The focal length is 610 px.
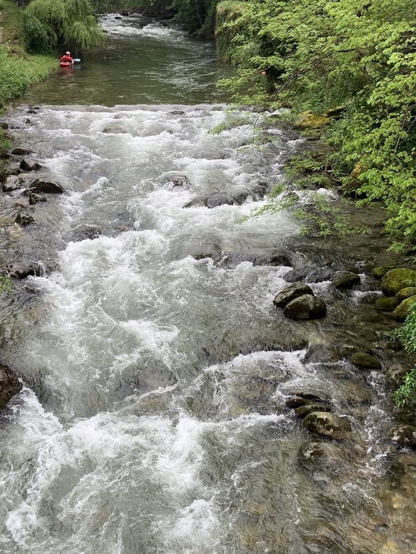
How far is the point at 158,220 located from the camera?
15.4 m

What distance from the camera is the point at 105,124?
2268cm

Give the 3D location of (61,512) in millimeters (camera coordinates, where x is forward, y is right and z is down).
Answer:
(7512, -1857, 2974)

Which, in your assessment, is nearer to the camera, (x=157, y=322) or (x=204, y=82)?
(x=157, y=322)

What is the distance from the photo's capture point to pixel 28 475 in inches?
314

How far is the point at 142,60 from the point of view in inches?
1327

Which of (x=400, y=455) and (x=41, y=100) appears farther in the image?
(x=41, y=100)

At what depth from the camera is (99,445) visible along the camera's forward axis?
8.62 m

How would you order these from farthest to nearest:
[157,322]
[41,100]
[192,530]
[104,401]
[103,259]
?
1. [41,100]
2. [103,259]
3. [157,322]
4. [104,401]
5. [192,530]

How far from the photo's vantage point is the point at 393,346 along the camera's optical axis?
10.7 m

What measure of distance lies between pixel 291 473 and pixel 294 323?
12.0 ft

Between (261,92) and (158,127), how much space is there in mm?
6697

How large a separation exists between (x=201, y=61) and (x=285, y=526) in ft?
98.1

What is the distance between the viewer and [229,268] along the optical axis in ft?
44.2

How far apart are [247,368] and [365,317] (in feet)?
8.81

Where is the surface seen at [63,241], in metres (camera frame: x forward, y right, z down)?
(14.20, -3.45, -0.84)

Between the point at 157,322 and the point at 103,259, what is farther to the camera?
the point at 103,259

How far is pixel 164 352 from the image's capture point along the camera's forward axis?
34.7 feet

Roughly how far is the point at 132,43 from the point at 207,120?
18352 mm

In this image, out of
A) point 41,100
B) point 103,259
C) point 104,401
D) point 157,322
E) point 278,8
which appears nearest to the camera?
point 104,401

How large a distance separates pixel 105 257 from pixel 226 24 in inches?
785

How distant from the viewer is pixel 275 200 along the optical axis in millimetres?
16241

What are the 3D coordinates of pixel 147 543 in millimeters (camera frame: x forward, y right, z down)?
(7197, -728, 3177)
